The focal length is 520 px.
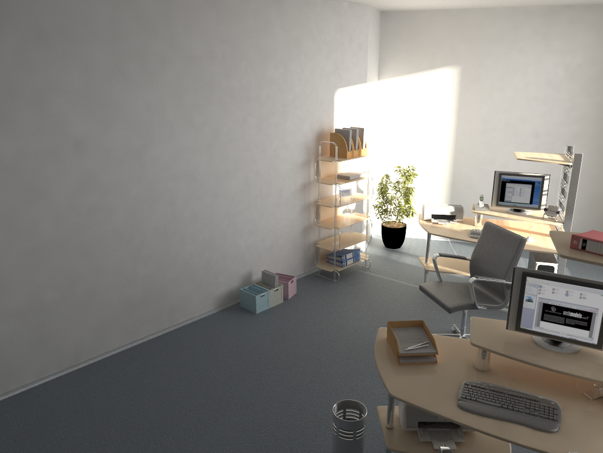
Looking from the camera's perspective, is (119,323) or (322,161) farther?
(322,161)

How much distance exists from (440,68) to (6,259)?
536 cm

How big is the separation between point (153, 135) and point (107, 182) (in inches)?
21.5

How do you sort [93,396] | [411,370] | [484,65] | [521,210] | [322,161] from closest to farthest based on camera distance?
[411,370] → [93,396] → [521,210] → [322,161] → [484,65]

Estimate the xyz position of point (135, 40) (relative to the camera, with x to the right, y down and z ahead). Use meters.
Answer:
(-1.30, -1.44, 4.07)

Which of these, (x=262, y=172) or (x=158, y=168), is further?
(x=262, y=172)

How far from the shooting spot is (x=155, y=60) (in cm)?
422

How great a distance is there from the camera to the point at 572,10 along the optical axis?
607cm

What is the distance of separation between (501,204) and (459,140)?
1729 mm

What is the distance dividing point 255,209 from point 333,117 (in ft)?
4.81

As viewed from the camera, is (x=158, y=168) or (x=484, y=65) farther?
(x=484, y=65)

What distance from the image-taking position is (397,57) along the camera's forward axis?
267 inches

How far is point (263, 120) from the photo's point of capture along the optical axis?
5177 mm

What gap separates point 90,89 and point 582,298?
3536mm

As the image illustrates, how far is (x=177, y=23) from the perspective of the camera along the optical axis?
4.30 m

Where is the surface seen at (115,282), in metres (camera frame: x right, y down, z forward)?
(-1.56, 0.47, 4.38)

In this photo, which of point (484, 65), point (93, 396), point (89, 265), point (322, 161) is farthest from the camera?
point (484, 65)

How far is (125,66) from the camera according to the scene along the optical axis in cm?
406

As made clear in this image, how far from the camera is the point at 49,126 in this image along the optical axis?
3740mm

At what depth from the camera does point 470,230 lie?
17.2ft

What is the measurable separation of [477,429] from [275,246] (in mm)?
3484

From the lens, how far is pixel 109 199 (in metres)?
4.19

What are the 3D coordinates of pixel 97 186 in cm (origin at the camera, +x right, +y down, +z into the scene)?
(-160, -31, 409)
